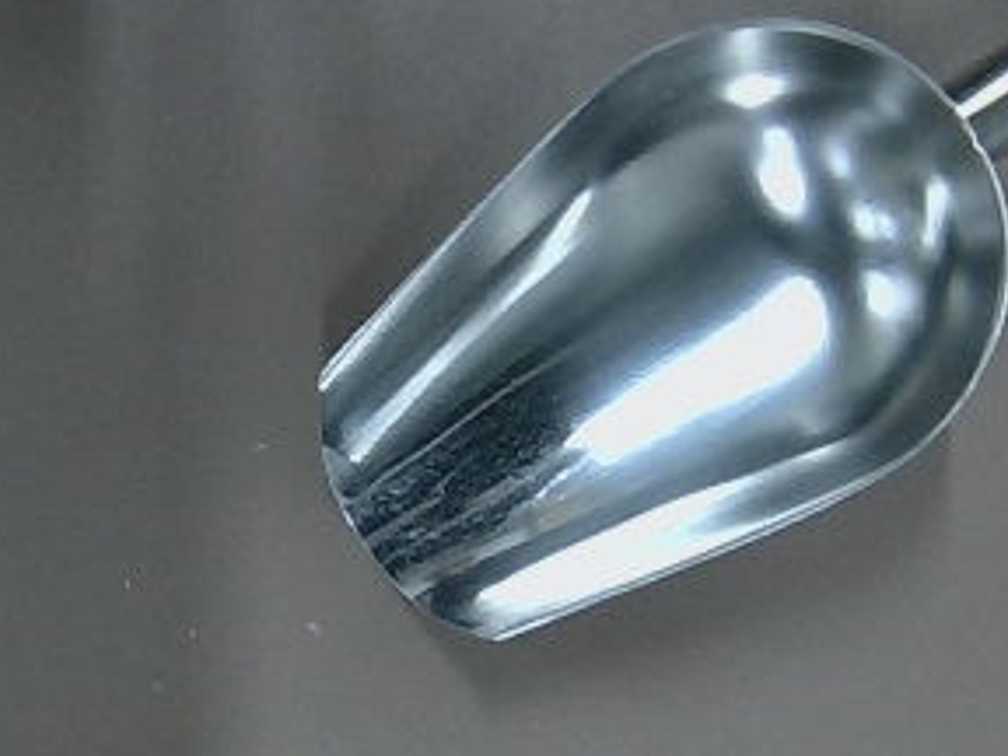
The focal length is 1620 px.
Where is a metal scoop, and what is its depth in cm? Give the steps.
Position in the image: (729, 295)
Opposite edges: (725, 30), (1002, 307)
Size in the image = sqrt((1002 - 725)^2 + (307 - 30)^2) = 392 px
Actual size: about 7.9 cm
Depth = focal length * actual size / size in the image = 1620 * 7.9 / 392 = 32.6 cm
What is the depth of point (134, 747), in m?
0.37
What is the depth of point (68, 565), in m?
0.37
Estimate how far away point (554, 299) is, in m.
0.34
